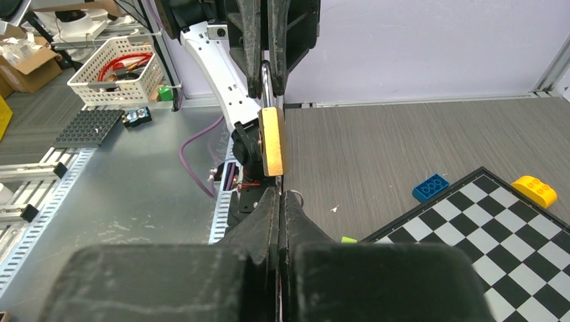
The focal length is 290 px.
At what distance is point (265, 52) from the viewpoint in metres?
0.146

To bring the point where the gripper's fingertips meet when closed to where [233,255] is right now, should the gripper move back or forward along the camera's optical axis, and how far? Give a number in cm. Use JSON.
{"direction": "back", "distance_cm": 11.4}

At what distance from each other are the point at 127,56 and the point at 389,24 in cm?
83.5

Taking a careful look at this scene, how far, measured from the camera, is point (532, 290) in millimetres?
415

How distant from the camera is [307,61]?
77.2 cm

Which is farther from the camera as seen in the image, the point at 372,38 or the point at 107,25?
the point at 107,25

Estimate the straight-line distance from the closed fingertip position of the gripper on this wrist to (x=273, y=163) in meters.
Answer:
0.025

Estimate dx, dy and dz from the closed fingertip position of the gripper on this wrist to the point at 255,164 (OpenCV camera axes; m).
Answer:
(-0.058, -0.012, 0.411)

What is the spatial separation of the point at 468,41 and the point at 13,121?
2.963 meters

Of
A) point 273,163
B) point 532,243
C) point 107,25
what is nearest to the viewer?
point 273,163

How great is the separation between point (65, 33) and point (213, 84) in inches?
38.90

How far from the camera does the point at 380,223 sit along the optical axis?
529 millimetres

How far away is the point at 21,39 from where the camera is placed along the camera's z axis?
2.416 meters

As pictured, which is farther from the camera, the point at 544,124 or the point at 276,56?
the point at 544,124

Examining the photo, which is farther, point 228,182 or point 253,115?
point 228,182

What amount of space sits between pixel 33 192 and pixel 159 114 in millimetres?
331

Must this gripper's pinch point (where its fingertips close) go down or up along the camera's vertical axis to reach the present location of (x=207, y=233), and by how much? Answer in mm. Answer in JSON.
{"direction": "down", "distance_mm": 115}

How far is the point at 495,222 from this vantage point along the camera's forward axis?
49.1 centimetres

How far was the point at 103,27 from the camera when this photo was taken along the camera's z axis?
1178mm

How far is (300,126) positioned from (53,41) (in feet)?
3.593

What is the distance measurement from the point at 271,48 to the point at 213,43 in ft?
1.364

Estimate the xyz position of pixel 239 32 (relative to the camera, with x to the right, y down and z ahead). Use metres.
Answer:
(-0.031, -0.085, 0.189)

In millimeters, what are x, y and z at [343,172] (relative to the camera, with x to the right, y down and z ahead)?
(120, 21, 618)

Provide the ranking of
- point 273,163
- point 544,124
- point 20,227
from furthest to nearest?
point 544,124
point 20,227
point 273,163

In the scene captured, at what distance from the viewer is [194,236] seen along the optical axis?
53.5 centimetres

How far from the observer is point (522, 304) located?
0.405 metres

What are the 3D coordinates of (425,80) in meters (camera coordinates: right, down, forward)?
(0.388, -0.228, 0.804)
